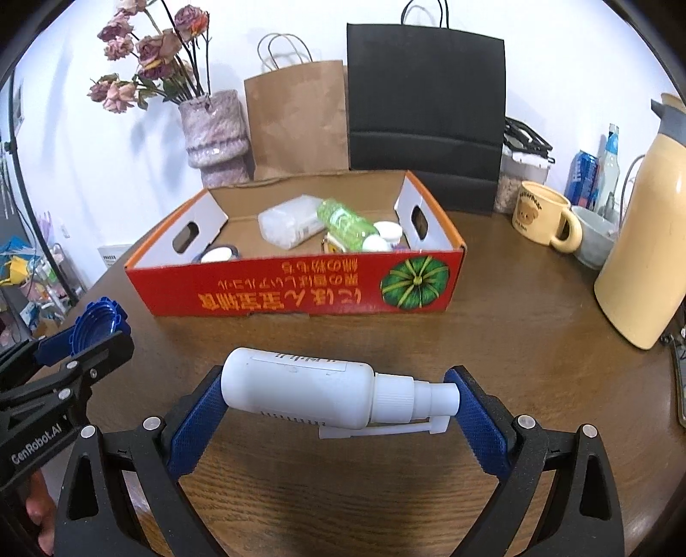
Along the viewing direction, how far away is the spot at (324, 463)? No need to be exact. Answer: Around 0.14 m.
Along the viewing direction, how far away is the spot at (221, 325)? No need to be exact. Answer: Around 0.24 m.
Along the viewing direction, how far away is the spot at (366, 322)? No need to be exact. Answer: Around 0.23 m.
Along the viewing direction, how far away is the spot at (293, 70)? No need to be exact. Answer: Around 0.34 m.
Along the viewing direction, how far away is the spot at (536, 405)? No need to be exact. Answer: Around 0.15 m.
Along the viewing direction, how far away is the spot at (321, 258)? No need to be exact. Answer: Around 0.19 m.
